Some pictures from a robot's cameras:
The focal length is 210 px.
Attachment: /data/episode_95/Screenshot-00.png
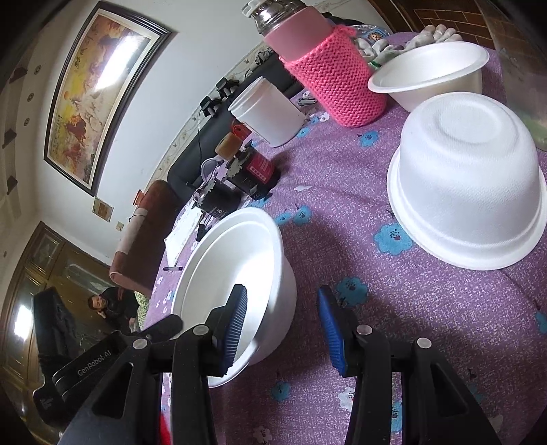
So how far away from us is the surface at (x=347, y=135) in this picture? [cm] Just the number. 21.0
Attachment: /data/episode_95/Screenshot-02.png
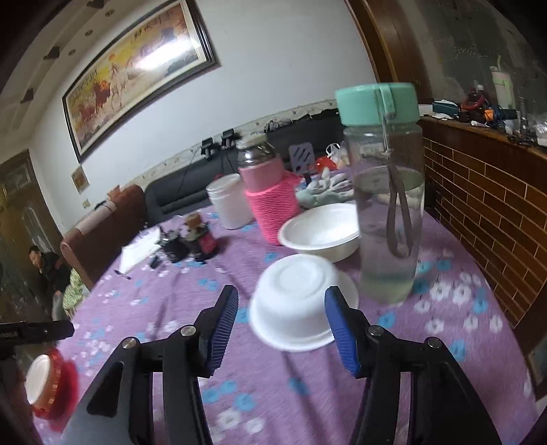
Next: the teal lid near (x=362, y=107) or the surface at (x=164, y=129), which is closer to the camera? teal lid near (x=362, y=107)
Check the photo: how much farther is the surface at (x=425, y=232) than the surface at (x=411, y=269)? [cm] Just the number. 8.6
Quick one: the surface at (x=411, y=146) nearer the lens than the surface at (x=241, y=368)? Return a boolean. True
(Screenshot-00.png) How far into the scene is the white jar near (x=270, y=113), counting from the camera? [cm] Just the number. 27.9
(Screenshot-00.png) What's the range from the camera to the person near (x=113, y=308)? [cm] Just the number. 176.3
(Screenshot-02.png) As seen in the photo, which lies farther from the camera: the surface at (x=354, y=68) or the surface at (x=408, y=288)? surface at (x=354, y=68)
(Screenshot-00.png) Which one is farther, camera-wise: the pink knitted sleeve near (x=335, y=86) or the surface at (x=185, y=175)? surface at (x=185, y=175)
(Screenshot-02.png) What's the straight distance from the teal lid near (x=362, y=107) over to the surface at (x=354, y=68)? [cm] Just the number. 169.6
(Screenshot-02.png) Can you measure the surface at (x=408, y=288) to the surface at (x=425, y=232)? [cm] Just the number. 12.2
